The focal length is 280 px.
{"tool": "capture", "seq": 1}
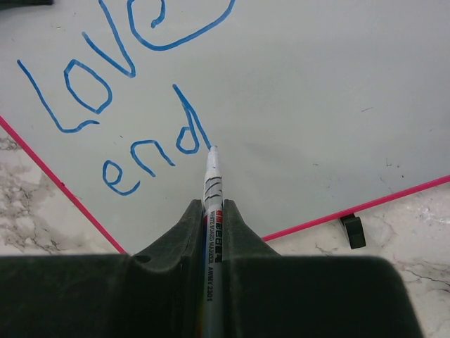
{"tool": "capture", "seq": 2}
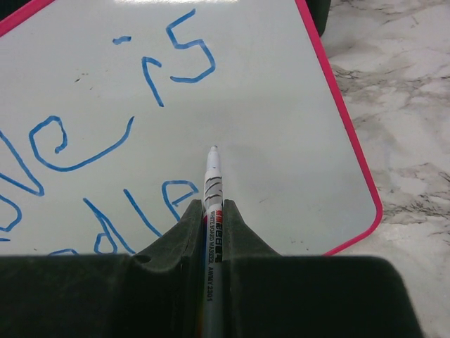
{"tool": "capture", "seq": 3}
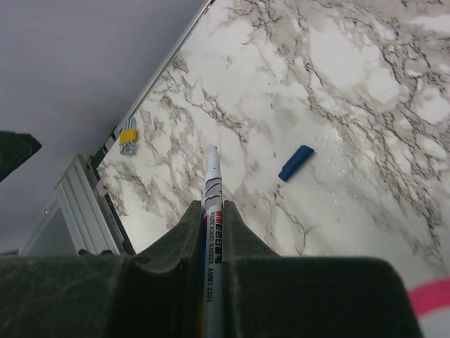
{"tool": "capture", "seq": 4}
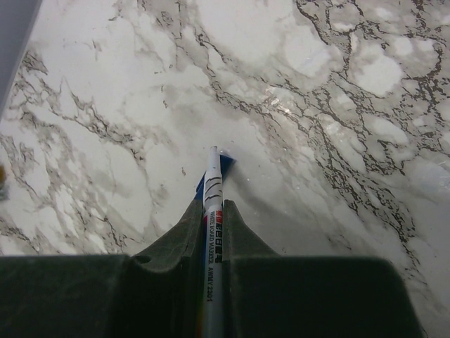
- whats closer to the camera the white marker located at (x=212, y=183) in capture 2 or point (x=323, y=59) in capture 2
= white marker located at (x=212, y=183) in capture 2
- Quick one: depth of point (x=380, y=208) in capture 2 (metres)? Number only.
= 0.248
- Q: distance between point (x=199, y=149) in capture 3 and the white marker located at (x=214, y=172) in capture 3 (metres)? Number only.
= 0.196
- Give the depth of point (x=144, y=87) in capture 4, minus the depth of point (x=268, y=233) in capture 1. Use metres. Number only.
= -0.043
